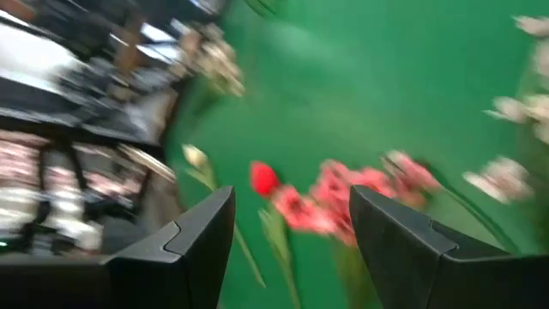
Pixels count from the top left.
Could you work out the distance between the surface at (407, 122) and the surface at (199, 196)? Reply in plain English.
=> As the crow flies, the surface at (407, 122) to the surface at (199, 196) is 37.5 centimeters.
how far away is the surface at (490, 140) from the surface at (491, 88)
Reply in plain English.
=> The vector from the surface at (491, 88) to the surface at (490, 140) has a length of 4.0 centimeters.
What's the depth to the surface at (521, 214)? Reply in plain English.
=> The distance between the lens and the surface at (521, 214) is 18.8 centimeters.
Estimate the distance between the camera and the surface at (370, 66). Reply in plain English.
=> The surface at (370, 66) sits 28.7 centimeters from the camera.
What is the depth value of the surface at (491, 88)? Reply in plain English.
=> In this image, the depth of the surface at (491, 88) is roughly 20.9 centimeters.
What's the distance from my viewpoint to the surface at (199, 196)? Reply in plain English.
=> In this image, the depth of the surface at (199, 196) is roughly 50.5 centimeters.
